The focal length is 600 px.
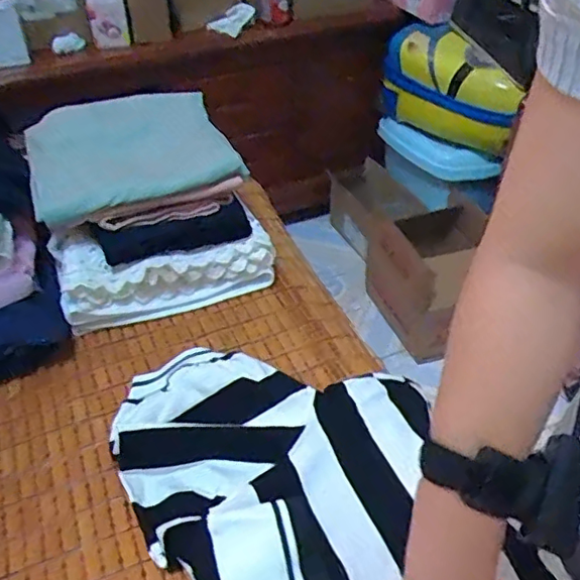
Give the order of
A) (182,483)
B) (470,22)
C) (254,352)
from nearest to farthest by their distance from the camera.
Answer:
(182,483)
(254,352)
(470,22)

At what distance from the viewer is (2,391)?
0.62 m

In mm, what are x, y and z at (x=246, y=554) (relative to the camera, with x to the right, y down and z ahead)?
(-33, 200, 455)

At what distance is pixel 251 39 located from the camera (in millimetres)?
1306

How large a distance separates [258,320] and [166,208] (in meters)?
0.16

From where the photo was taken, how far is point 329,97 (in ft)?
5.07

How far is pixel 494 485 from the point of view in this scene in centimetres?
34.8

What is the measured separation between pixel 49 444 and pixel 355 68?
1.26 metres

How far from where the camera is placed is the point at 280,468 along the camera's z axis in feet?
1.72

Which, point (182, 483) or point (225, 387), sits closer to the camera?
point (182, 483)

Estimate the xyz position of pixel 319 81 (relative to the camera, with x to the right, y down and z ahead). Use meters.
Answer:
(0.072, -0.512, 1.466)

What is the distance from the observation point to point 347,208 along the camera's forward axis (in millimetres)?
1798

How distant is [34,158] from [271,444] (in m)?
0.43

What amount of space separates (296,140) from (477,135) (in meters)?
0.45

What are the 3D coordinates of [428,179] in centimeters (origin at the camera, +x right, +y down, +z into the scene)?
(40.5, -32.5, 175.8)

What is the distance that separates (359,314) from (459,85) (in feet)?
1.88

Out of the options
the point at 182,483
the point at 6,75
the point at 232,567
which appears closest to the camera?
the point at 232,567

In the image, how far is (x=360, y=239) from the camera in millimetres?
1729

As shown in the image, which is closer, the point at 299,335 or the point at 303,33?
the point at 299,335

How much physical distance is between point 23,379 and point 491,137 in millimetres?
1137

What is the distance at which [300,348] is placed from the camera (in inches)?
25.78

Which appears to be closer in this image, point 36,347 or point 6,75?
point 36,347

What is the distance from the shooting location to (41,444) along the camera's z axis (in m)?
0.57
